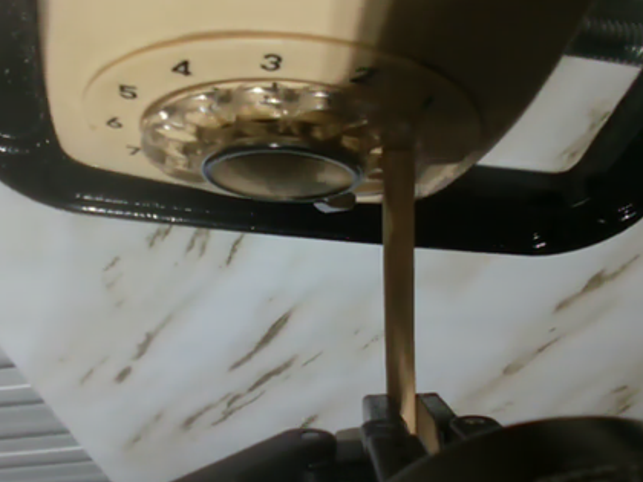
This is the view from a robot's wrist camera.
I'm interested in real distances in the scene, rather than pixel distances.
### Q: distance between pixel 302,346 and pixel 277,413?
3 inches

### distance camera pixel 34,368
16 inches

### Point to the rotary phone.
291,87

